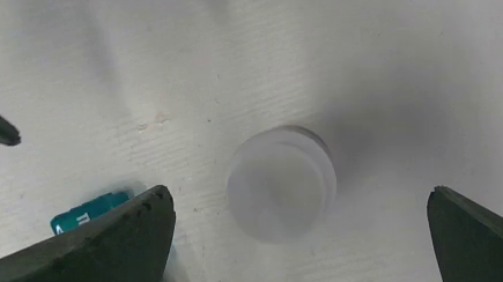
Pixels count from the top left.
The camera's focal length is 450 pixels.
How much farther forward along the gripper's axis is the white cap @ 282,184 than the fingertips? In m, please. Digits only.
0.018
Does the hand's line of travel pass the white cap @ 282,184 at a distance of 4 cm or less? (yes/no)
yes
